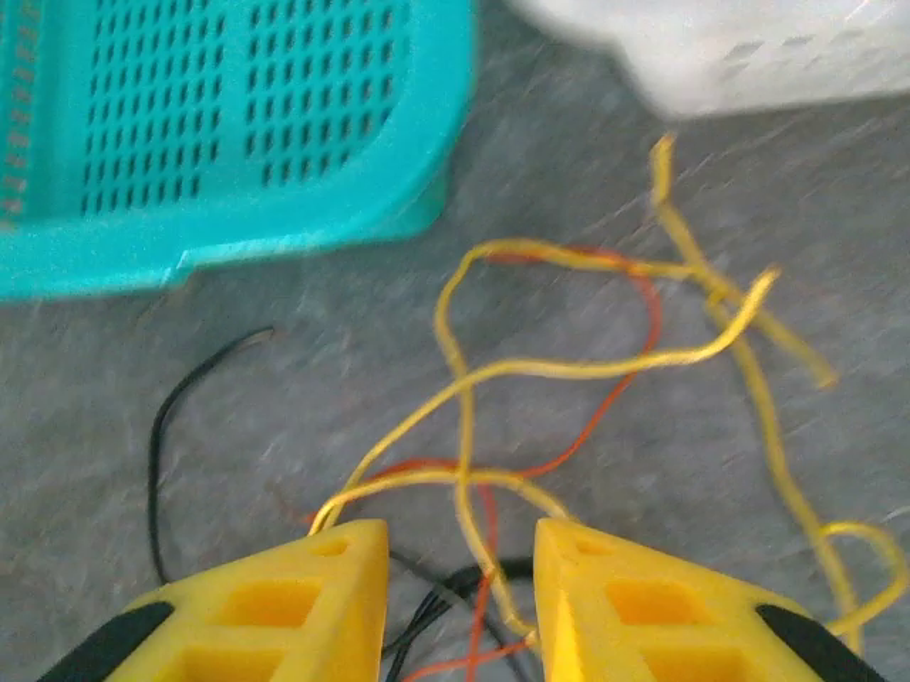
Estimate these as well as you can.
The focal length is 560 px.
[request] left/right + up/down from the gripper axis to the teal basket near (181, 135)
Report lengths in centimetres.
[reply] left 12.7 cm, then up 4.5 cm
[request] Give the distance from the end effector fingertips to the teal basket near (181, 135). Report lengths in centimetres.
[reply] 23.7 cm
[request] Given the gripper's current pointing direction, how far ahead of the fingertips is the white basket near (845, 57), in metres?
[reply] 0.088 m
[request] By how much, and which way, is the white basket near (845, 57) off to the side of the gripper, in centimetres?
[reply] right 9.7 cm
